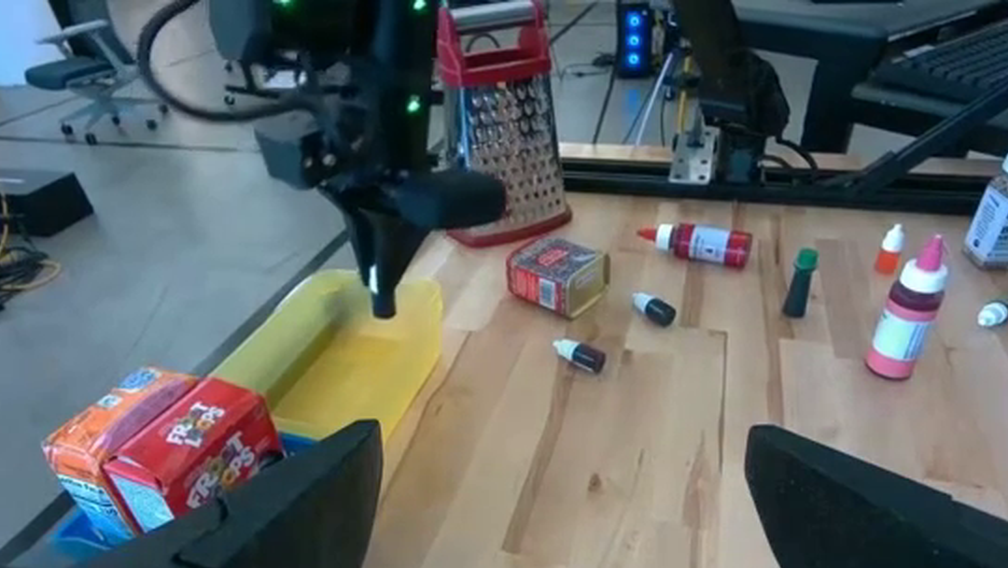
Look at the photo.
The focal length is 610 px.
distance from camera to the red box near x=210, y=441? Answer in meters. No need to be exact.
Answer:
0.31 meters, roughly.
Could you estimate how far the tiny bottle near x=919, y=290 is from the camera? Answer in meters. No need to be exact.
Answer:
Approximately 0.39 meters.
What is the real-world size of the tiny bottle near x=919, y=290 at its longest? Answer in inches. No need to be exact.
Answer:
It's about 4 inches long.
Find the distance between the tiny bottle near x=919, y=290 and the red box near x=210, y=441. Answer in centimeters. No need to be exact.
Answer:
Approximately 43 centimeters.
